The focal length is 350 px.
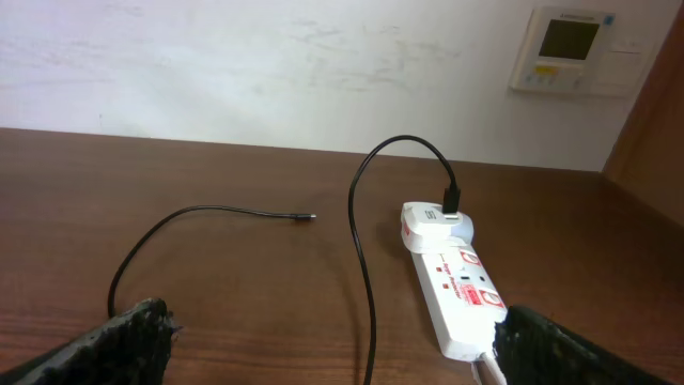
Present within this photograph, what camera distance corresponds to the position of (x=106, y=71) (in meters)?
0.549

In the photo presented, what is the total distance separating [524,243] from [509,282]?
0.093 metres

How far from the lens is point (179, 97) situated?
0.576 meters

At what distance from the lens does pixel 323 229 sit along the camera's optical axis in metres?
0.425

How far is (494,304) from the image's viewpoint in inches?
12.05

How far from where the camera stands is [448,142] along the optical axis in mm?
640

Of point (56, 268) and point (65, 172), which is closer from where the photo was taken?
point (56, 268)

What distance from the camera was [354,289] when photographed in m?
0.343

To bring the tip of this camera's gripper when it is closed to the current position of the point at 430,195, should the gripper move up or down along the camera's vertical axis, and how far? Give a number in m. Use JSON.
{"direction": "up", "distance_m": 0.029}

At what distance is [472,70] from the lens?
574mm

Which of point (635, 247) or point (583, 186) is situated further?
point (583, 186)

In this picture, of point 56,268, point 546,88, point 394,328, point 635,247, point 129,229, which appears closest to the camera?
point 394,328

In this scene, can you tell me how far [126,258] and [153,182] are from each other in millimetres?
163

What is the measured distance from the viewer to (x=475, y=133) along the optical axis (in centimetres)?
63.2

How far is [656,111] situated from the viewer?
571 mm

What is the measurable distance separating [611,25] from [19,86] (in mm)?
944

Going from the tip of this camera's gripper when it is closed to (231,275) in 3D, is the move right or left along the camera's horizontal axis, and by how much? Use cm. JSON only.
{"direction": "left", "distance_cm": 10.6}

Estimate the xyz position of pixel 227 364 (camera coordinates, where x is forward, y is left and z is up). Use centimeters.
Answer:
(26.2, 8.5, -13.1)

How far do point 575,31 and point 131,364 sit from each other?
0.683 metres

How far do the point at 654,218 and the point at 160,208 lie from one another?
2.351 feet

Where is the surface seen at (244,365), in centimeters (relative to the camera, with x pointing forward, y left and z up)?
(26.2, 7.2, -13.2)

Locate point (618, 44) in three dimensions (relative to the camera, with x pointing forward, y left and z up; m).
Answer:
(0.551, -0.448, 0.236)

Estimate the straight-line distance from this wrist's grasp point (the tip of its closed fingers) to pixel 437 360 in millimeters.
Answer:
228

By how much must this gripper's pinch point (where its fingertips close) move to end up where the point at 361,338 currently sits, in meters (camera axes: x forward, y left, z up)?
(0.199, -0.020, -0.090)

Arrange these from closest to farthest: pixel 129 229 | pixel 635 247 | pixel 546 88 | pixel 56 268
pixel 56 268, pixel 129 229, pixel 635 247, pixel 546 88

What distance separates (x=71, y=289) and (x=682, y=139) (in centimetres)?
81.5

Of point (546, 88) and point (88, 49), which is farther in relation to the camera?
point (546, 88)
